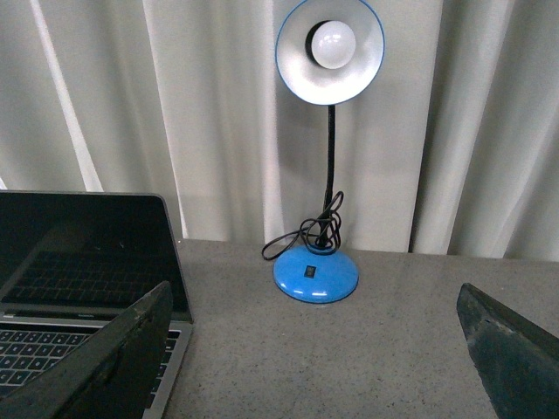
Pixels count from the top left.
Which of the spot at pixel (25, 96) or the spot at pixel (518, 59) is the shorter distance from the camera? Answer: The spot at pixel (518, 59).
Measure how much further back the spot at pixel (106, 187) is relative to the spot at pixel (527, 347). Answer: 54.7cm.
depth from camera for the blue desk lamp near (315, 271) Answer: 54.1cm.
